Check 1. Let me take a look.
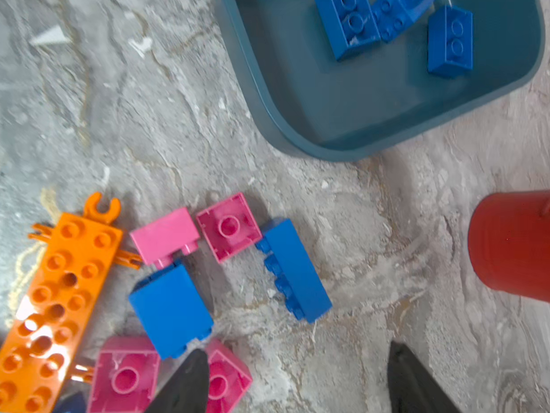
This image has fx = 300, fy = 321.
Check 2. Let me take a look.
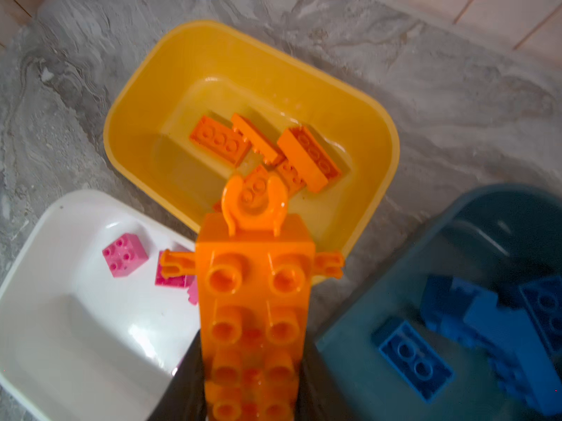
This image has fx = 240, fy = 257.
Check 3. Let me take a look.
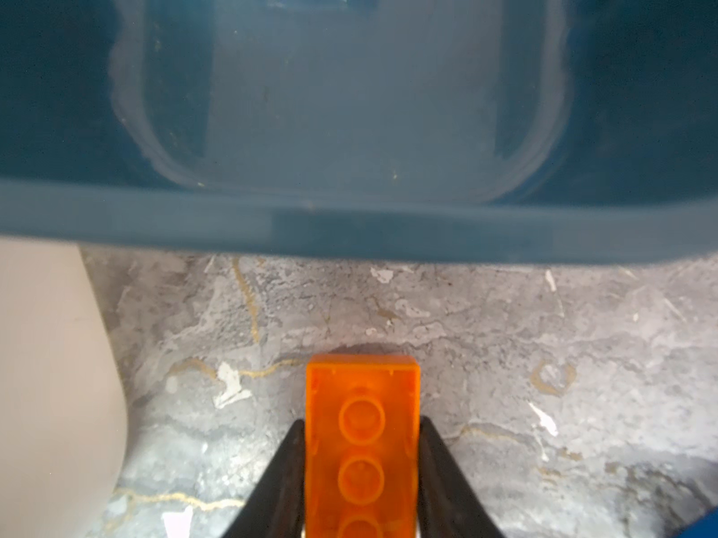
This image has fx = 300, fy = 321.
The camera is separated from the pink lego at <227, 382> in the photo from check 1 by 18.8 centimeters.
